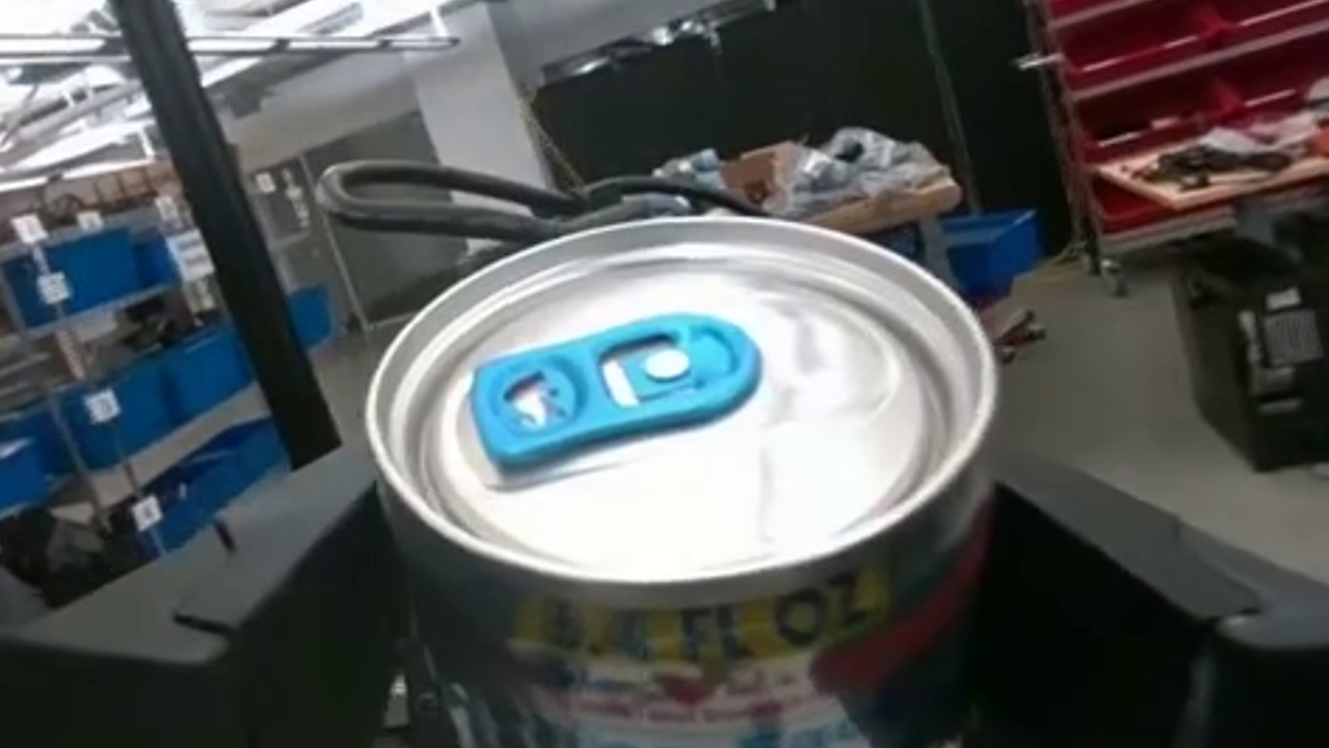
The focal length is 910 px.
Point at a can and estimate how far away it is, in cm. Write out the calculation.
Pixel: (681, 406)
Opposite edges: (386, 506), (987, 506)
Size in the image = 987 − 386 = 601 px
True size ≈ 4.9 cm
Distance = focal length × true size / size in the image = 910 × 4.9 / 601 = 7.4 cm
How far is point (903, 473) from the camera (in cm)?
7.2
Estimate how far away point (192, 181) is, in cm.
66.7
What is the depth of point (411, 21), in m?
5.662
